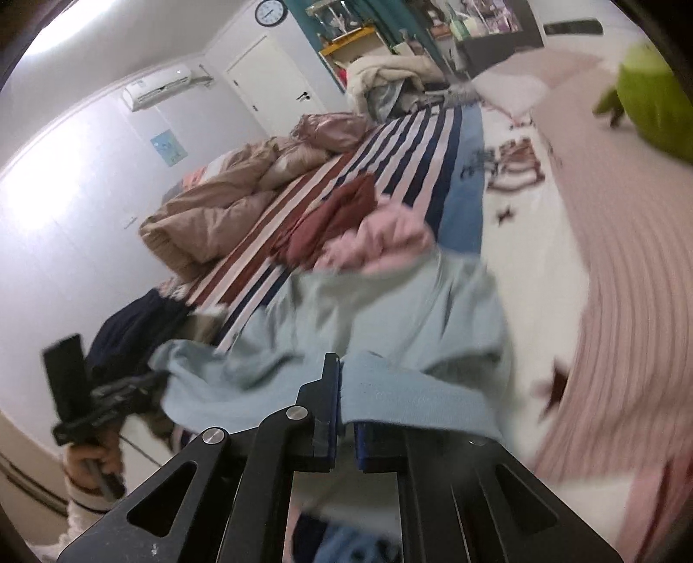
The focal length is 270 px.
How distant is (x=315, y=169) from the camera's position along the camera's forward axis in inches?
39.01

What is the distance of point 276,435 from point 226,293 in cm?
58.2

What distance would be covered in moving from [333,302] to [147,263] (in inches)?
94.08

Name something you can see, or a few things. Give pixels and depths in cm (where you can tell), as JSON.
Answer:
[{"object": "light blue garment", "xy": [390, 321], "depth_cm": 27.2}, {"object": "pink garment", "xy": [381, 236], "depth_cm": 31.1}, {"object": "dark red garment", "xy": [334, 221], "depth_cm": 35.3}, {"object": "green plush toy", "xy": [650, 104]}, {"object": "striped blanket", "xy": [390, 147], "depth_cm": 76.0}]

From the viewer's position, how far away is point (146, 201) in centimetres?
190.4

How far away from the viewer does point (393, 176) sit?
1.895 ft

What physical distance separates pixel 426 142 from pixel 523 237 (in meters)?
0.533

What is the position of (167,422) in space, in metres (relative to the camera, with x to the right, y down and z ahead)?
(-0.299, 0.221, 0.346)

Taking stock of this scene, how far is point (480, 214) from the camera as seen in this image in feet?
1.070

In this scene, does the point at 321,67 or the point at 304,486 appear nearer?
the point at 304,486

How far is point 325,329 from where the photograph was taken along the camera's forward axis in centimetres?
30.1

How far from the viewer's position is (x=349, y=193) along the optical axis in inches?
13.79

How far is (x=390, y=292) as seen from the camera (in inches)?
11.53

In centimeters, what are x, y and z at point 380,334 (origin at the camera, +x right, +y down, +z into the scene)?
(4.0, 4.2, 26.9)

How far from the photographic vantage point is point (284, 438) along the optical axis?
67 millimetres

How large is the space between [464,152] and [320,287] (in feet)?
1.511

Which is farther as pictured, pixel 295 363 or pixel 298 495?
pixel 295 363

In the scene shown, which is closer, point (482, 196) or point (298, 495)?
point (298, 495)
